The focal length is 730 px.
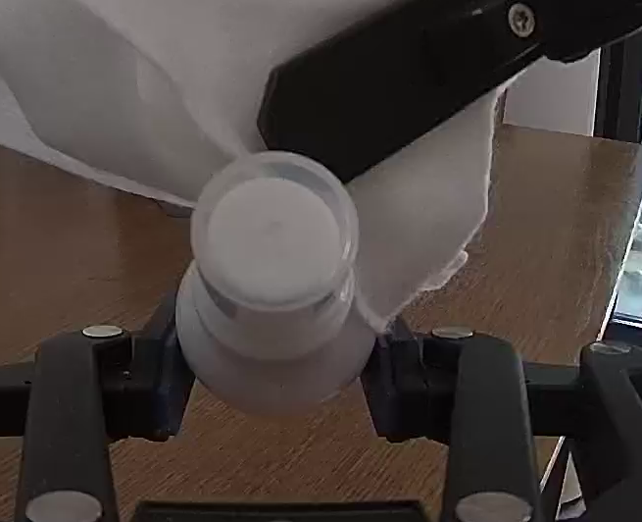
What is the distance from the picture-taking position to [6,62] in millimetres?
85

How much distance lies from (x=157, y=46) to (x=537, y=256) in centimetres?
46.3

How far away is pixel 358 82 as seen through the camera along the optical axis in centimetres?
9.4

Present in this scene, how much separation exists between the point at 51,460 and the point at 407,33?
0.069 metres

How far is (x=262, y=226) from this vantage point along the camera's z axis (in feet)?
0.275

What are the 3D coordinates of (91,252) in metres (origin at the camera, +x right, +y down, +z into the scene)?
(-0.158, -0.003, 0.492)

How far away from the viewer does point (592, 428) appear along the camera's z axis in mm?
88

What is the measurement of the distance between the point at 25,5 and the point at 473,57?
6.0 centimetres

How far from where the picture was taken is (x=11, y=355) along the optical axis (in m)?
0.363

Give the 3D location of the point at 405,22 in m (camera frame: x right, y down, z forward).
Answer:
(0.011, -0.031, 0.093)

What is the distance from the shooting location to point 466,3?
0.310ft

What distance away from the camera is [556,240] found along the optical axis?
54.0 cm

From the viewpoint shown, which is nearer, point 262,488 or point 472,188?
point 472,188

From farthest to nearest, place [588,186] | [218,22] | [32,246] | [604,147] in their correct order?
1. [604,147]
2. [588,186]
3. [32,246]
4. [218,22]

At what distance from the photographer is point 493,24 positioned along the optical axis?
0.093m

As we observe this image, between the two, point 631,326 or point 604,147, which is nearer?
point 604,147

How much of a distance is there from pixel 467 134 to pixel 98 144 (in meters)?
0.053

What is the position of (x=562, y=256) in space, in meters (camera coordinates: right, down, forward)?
(0.174, 0.001, 0.510)

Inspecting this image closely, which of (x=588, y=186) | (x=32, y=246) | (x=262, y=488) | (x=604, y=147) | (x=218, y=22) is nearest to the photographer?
(x=218, y=22)

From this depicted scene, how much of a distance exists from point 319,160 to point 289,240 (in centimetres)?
1.7

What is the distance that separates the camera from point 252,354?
0.102 metres

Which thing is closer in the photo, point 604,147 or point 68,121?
point 68,121
